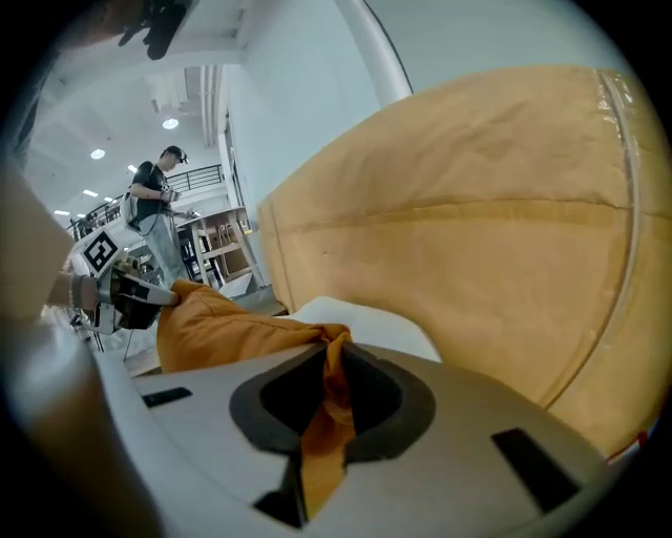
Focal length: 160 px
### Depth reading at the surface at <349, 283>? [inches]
The distance between the lens and the surface at <349, 283> is 20.6 inches.

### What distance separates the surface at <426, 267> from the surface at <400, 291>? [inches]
As the crow flies, the surface at <426, 267> to the surface at <400, 291> is 3.8 inches.

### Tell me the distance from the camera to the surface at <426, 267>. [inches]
The surface at <426, 267> appears at a camera distance of 11.8 inches.

